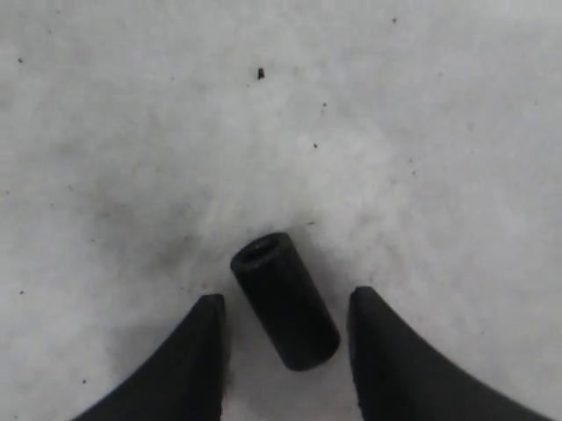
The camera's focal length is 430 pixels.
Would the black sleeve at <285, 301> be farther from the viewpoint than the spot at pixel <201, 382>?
yes

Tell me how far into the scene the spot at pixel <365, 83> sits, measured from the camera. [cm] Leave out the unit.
11.8

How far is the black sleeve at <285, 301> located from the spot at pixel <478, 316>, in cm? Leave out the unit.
7.0

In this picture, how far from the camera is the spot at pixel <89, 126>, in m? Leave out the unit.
0.113

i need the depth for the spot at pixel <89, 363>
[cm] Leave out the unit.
13.0

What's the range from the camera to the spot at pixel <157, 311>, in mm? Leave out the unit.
128

